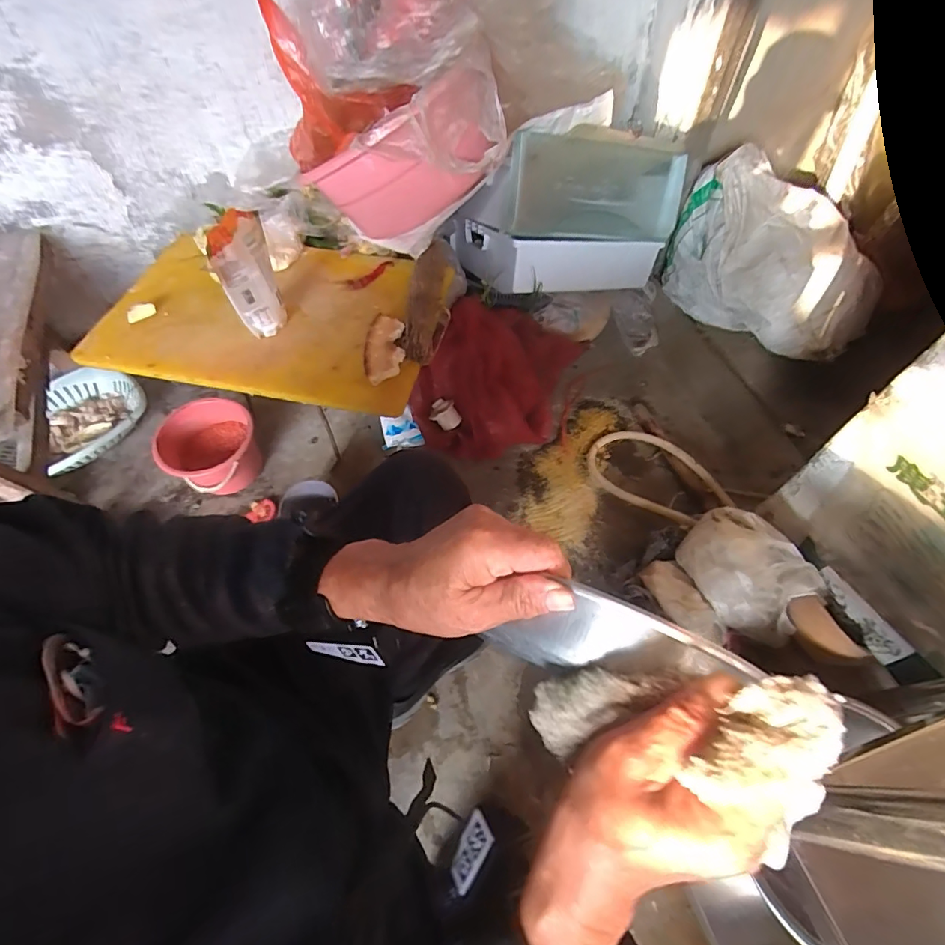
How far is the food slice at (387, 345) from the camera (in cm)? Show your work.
Opposite edges: (380, 315), (380, 383)
Physical size ~ 10.6 cm
Size in the image = 383 - 315 = 68 px
Focal length ~ 480 px
Distance = focal length * physical size / size in the image = 480 * 10.6 / 68 = 74.8 cm
